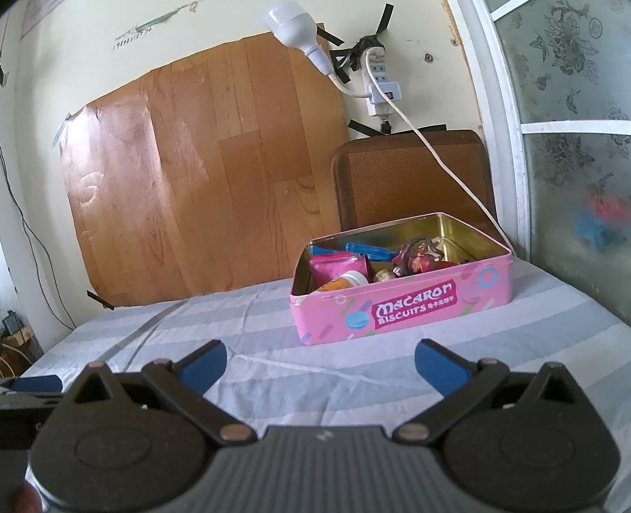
- depth to the pink tin near (402, 314): 0.35 m
- the spot at pixel (261, 114) z-depth: 0.56 m
- the spot at pixel (113, 339) depth: 0.52 m
- the spot at pixel (218, 134) camera depth: 0.57 m
- depth reading for the spot at pixel (416, 51): 0.54 m
- depth reading for the spot at pixel (477, 243): 0.45 m
- the spot at pixel (238, 401) depth from viewpoint: 0.29 m
- depth at the spot at pixel (546, 160): 0.46 m
